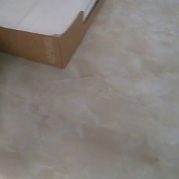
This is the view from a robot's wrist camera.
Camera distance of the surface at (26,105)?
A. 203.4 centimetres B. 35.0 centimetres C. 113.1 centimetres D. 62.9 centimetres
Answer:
B.
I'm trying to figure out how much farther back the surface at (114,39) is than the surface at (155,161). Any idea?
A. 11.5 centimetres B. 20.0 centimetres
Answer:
A.
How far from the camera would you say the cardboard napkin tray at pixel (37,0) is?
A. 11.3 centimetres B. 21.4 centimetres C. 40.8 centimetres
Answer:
C.
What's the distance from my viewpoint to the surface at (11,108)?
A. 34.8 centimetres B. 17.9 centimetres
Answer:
A.
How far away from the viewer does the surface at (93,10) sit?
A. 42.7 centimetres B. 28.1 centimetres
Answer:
A.
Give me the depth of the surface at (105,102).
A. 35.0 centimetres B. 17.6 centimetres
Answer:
A.
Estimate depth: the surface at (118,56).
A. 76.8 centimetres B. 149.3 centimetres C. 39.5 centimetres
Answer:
C.
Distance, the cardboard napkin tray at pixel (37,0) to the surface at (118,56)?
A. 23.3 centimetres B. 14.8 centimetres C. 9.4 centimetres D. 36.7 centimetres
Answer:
B.
